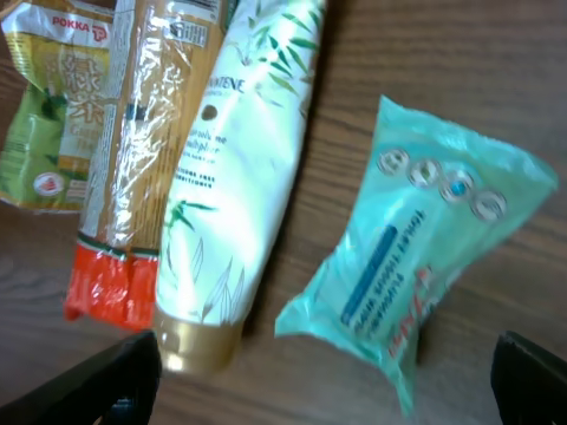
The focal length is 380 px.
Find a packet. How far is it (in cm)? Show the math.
Position in the image: (454, 187)
Edge pixels: (344, 350), (475, 132)
Apparent size = √((475 − 344)² + (350 − 132)²) = 254 px
Real size ≈ 11.8 cm
Depth = focal length × real size / apparent size = 380 × 11.8 / 254 = 17.7 cm
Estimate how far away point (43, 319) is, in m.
0.300
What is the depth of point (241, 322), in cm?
20.7
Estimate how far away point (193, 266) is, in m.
0.190
